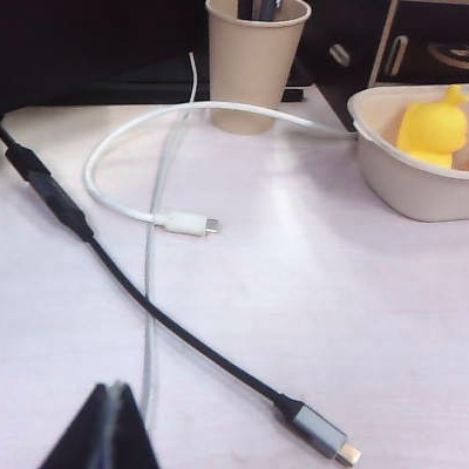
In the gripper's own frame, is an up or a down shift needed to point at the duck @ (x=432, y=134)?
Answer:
down
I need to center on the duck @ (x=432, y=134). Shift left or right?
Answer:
right
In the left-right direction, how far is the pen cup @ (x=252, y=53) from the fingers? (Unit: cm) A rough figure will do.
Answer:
right 7
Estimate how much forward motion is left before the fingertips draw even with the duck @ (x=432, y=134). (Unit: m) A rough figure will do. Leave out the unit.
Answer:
0.26
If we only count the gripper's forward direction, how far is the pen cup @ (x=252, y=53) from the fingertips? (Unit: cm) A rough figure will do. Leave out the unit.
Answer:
30
